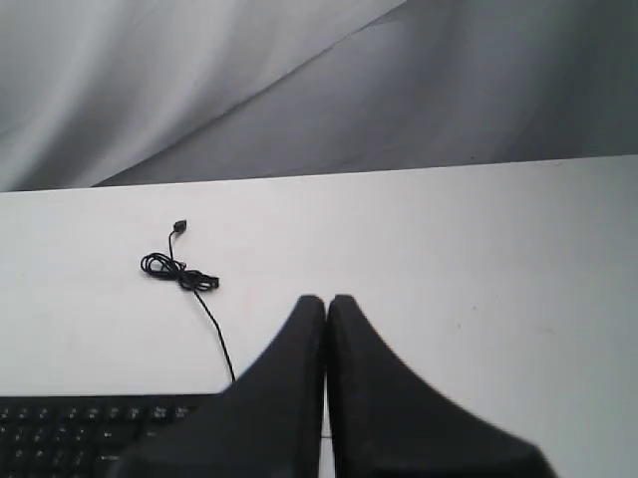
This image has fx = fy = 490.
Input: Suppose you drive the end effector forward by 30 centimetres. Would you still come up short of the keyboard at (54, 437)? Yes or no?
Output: No
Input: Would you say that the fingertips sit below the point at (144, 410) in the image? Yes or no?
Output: No
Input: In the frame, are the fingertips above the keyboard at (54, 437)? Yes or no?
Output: Yes
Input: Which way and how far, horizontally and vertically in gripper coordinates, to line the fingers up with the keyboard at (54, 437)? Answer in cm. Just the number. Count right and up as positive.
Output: -21.8, -24.0
